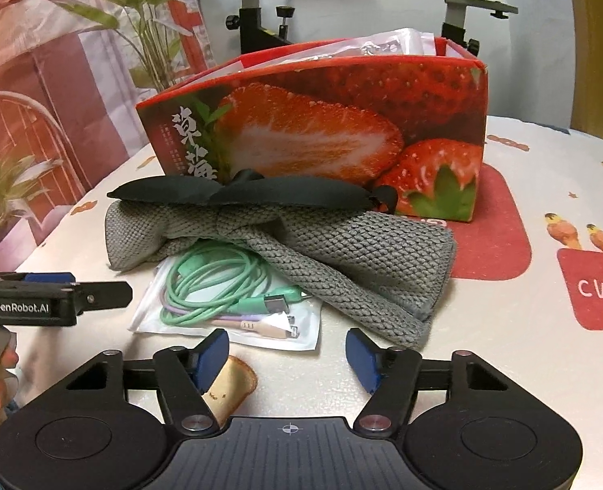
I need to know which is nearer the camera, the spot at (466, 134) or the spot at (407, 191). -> I'd say the spot at (466, 134).
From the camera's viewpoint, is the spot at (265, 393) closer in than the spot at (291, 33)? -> Yep
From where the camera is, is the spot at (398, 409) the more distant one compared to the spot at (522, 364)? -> Nope
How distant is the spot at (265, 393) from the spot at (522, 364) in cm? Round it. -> 15 cm or so.
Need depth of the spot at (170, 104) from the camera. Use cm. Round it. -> 23 cm, roughly.
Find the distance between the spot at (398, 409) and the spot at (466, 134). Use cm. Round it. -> approx 18 cm
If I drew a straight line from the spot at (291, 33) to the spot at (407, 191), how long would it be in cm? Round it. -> Somewhere around 107 cm.
